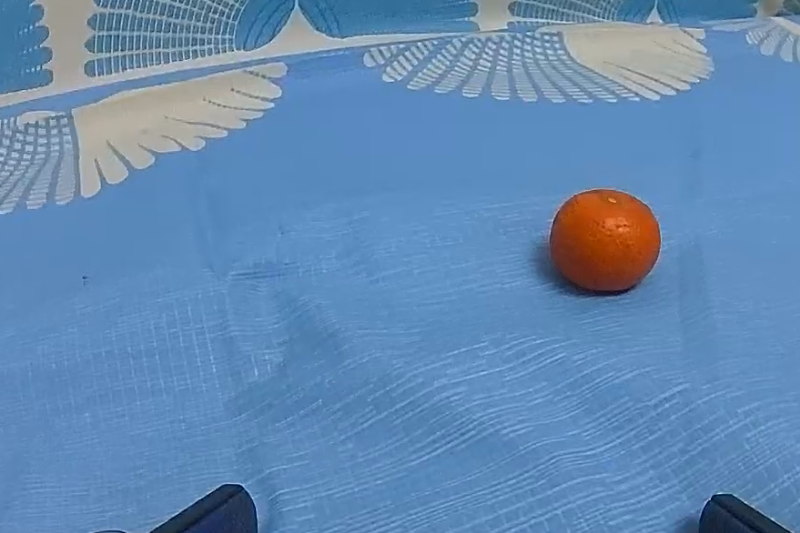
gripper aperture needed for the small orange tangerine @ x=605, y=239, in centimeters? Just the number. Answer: 3.7
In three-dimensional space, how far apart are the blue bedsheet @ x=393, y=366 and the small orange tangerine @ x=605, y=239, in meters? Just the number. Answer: 0.077
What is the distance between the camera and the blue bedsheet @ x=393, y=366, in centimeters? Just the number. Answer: 18.6
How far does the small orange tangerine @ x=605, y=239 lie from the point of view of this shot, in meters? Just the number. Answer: 0.209
